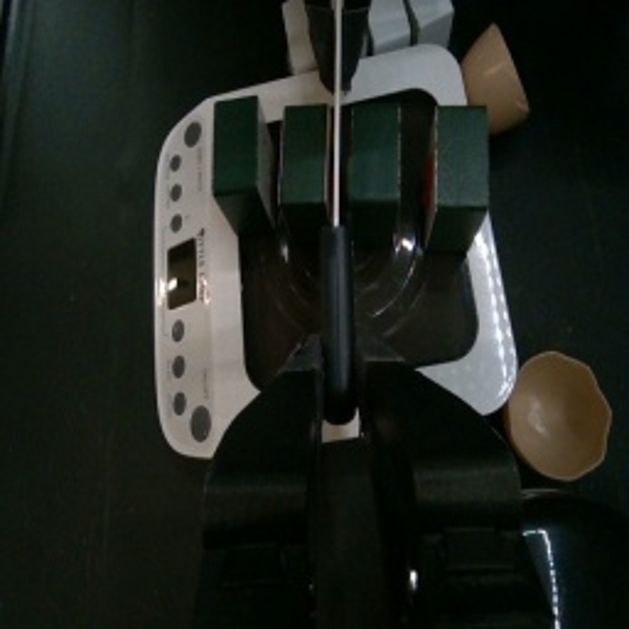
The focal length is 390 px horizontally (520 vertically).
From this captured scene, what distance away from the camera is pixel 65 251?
256 mm

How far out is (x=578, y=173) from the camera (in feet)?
0.719

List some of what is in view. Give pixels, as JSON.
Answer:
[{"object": "scale", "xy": [185, 271]}, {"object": "knife", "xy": [328, 271]}]

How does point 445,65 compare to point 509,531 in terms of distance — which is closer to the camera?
point 509,531

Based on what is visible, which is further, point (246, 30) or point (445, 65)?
point (246, 30)

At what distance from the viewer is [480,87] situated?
0.705 feet

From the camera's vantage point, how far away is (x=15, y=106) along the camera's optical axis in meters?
0.289

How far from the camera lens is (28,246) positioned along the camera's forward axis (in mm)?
261

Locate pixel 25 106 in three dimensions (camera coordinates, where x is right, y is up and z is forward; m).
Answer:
(-0.217, 0.118, 0.288)

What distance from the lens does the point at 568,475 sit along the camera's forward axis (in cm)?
17.8

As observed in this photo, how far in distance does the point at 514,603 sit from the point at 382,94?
203 mm

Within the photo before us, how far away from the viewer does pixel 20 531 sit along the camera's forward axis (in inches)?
8.64

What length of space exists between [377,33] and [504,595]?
22.5 cm

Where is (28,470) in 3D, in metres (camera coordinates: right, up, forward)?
(-0.170, -0.069, 0.227)

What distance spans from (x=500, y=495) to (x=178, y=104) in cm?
27.1

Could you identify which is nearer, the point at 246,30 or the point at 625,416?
the point at 625,416

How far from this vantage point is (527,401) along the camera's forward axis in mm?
193

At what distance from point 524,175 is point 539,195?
12 mm
